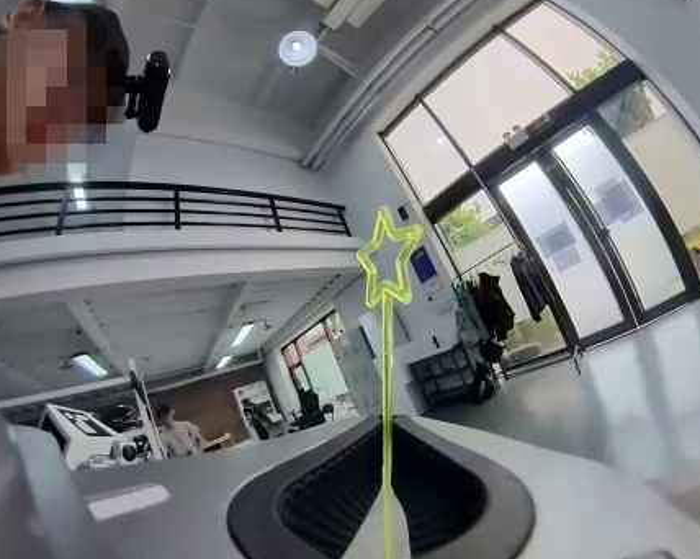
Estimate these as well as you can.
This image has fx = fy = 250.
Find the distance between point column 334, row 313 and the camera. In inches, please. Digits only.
201.5
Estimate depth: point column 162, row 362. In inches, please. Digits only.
183.6
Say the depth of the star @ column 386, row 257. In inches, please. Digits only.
144.6
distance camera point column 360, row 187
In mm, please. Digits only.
3964
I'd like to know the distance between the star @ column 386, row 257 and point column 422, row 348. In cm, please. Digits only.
144.4
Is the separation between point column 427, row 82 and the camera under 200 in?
Yep.
